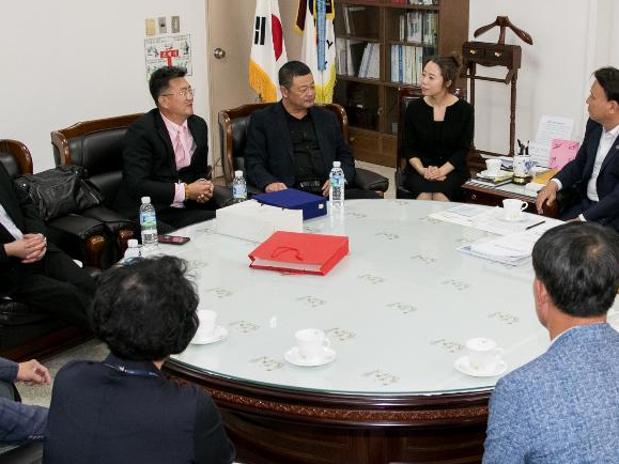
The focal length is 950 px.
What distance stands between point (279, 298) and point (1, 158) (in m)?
1.87

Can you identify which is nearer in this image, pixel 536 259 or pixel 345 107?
pixel 536 259

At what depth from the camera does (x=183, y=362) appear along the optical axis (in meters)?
2.78

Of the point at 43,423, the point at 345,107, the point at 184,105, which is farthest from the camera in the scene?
the point at 345,107

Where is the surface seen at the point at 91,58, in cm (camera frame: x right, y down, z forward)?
(-146, -117, 646)

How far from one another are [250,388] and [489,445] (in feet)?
3.15

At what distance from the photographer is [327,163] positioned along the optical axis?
5.04m

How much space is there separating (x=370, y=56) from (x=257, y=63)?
3.67 feet

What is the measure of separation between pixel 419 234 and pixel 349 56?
14.3 ft

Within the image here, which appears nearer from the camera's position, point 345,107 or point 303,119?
point 303,119

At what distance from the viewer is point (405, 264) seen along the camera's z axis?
354cm

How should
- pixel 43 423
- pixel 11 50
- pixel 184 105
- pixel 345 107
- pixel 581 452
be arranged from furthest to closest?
pixel 345 107 > pixel 11 50 > pixel 184 105 > pixel 43 423 > pixel 581 452

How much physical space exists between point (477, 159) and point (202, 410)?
3.80m

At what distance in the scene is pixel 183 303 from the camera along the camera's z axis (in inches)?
79.0

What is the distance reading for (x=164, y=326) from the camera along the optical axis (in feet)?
6.40

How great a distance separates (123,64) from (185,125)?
2000 mm

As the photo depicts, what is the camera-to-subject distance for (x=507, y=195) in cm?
471

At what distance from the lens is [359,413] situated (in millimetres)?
2585

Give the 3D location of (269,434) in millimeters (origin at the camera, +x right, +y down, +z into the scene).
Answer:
(-122, 633, 2999)

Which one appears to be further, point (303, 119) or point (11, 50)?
point (11, 50)

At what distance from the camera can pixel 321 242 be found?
3.62 metres

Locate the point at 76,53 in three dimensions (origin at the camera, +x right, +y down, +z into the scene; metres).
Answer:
(-1.54, -1.18, 6.37)

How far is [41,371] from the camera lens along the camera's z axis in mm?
2833
